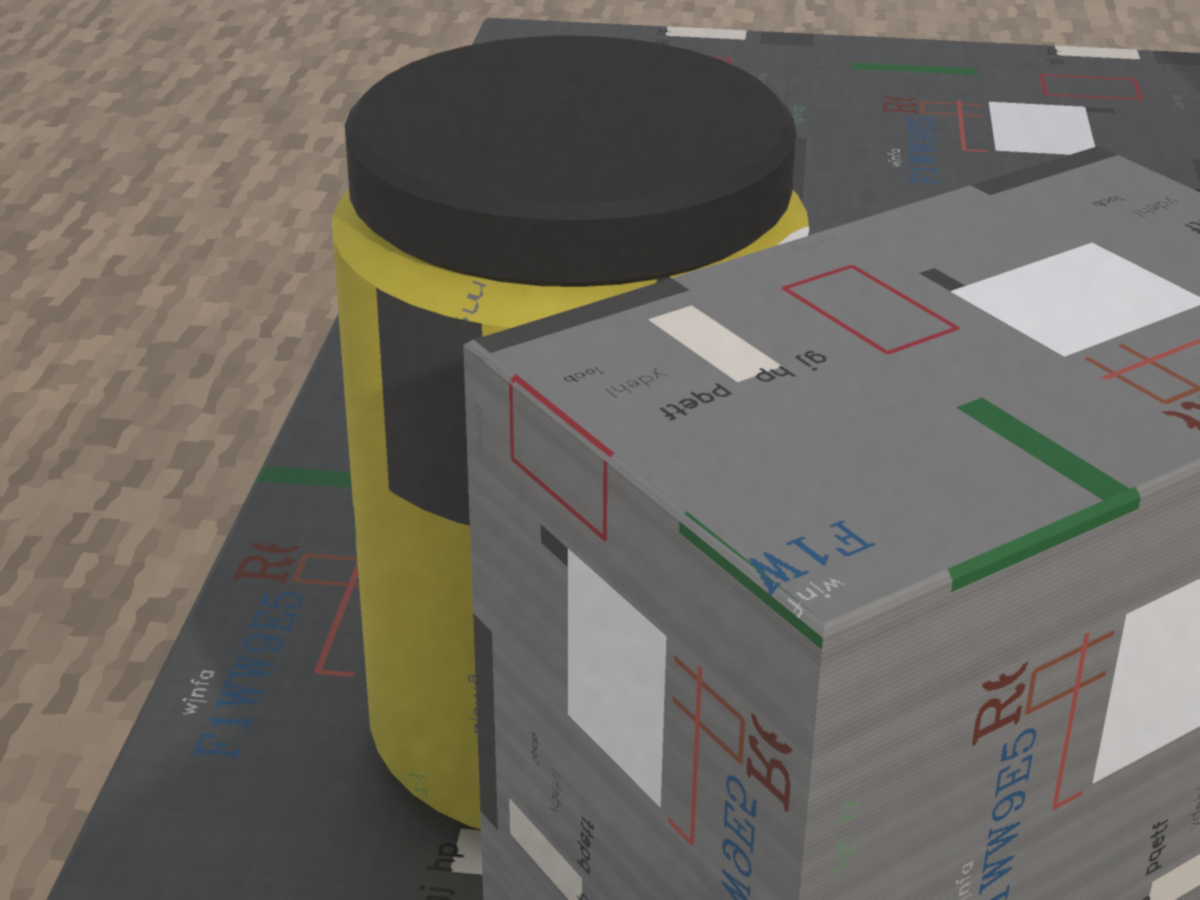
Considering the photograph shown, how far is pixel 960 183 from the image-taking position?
0.635 meters

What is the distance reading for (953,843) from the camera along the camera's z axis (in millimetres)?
187

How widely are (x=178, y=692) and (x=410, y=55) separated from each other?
3035mm

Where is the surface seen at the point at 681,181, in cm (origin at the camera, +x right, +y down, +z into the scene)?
(1.3, -4.3, 30.2)

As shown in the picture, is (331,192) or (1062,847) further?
(331,192)

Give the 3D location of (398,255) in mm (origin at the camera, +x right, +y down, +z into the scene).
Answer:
(-34, -32, 313)

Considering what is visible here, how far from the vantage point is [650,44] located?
35.4 cm

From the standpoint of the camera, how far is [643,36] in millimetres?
751

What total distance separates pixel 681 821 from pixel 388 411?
14.8 cm

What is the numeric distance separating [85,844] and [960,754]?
9.36 inches

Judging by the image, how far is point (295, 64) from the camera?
3.297 m

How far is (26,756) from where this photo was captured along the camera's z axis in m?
1.784

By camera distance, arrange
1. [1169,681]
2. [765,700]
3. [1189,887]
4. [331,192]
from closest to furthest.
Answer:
[765,700] < [1169,681] < [1189,887] < [331,192]

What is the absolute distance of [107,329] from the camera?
8.160 feet

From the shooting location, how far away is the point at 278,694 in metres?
0.408

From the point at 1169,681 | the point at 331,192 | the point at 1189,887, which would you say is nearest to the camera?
the point at 1169,681

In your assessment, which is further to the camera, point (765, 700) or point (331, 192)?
point (331, 192)

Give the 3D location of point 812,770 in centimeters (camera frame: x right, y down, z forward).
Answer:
(1.9, 2.9, 16.7)

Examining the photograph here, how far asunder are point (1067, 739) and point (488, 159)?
0.156 meters

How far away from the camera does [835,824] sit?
0.569 feet

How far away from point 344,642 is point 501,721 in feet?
0.675

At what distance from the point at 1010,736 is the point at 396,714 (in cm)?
20.1
